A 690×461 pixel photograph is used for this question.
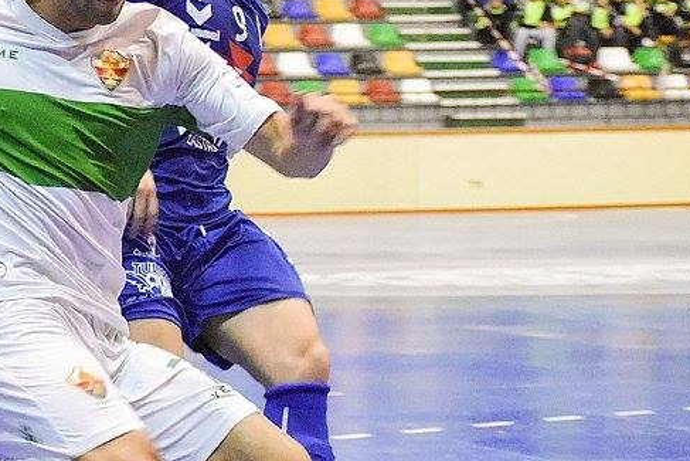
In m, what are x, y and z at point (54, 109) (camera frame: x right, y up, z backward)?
(-0.60, 0.25, -4.09)

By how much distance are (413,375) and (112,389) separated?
21.1ft

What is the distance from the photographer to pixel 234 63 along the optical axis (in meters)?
5.48

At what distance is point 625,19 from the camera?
31.8 m

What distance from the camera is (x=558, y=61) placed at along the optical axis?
3108cm

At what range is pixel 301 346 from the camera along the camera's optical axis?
17.0 feet

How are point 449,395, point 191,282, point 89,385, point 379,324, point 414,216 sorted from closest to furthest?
point 89,385
point 191,282
point 449,395
point 379,324
point 414,216

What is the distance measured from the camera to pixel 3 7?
4.16 m

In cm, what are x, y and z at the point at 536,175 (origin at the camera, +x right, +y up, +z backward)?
(278, 80, -2938)

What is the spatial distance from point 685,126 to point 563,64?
215cm

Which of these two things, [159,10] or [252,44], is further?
[252,44]

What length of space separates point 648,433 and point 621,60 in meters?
23.2

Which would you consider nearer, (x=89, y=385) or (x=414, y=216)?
(x=89, y=385)

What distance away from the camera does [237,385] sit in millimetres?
10303

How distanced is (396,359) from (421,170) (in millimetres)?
18005

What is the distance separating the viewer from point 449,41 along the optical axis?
31726mm

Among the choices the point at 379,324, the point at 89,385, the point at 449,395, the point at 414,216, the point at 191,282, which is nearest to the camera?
the point at 89,385

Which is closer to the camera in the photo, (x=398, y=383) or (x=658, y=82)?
(x=398, y=383)

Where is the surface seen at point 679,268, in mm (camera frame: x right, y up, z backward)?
(2904, -337, -17595)

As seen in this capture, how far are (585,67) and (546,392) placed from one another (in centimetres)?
2160

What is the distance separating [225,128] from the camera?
431 cm

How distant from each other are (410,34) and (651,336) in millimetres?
19959

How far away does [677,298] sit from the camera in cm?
1474
